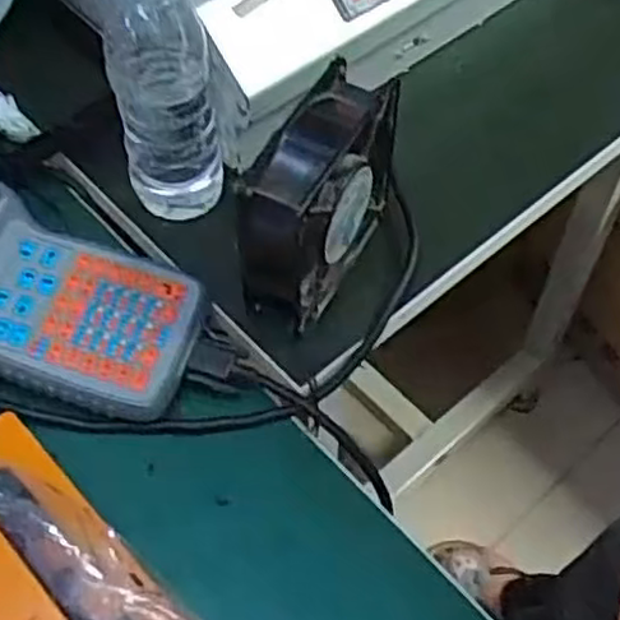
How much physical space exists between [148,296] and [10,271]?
0.081 metres

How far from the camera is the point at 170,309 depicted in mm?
518

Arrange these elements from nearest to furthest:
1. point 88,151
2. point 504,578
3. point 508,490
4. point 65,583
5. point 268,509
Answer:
point 65,583
point 268,509
point 88,151
point 504,578
point 508,490

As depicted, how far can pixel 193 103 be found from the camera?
0.526 meters

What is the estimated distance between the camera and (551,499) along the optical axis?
4.127 ft

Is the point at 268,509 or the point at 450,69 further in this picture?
the point at 450,69

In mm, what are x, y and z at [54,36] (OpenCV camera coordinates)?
(-201, -215, 695)

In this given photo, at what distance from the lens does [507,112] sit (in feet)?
2.175

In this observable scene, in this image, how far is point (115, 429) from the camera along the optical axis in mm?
507

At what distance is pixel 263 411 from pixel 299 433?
0.024m

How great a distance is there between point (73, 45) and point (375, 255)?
0.309 metres

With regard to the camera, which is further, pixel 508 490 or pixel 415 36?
pixel 508 490

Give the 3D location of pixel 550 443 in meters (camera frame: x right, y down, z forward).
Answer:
(0.365, 0.202, 1.310)

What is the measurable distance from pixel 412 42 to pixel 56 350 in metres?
0.342

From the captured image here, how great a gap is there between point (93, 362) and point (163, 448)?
0.205 feet

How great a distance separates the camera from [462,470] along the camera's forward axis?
1.286 meters

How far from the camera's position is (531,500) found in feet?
4.129

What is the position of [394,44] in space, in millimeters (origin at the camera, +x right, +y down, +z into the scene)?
(60, -189, 618)

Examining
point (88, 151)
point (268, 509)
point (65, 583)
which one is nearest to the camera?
point (65, 583)

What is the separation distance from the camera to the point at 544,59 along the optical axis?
694 millimetres

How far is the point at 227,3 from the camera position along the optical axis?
20.92 inches

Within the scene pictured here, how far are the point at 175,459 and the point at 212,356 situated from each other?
6.3 centimetres

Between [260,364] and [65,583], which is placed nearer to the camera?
[65,583]
